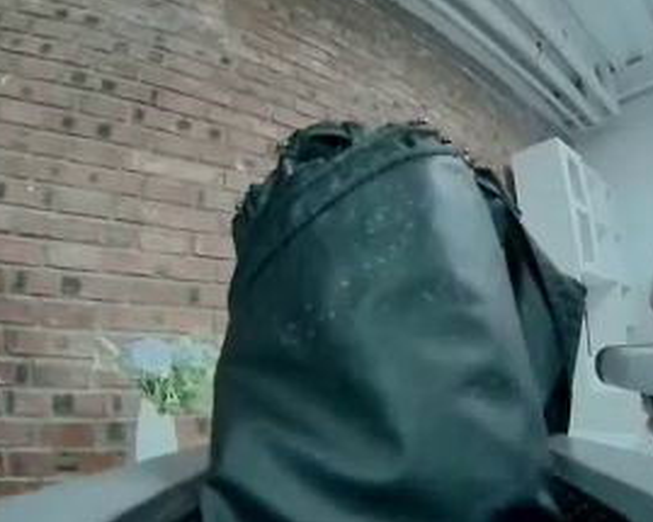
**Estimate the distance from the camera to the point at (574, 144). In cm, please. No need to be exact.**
232 cm

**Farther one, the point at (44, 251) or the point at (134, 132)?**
the point at (134, 132)

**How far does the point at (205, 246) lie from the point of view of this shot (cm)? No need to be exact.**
86 cm

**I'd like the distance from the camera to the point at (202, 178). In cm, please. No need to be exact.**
88 cm

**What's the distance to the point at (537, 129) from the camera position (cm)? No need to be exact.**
207 cm

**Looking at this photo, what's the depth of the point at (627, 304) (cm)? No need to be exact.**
171 cm

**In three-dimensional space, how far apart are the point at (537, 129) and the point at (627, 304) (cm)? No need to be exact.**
125 cm

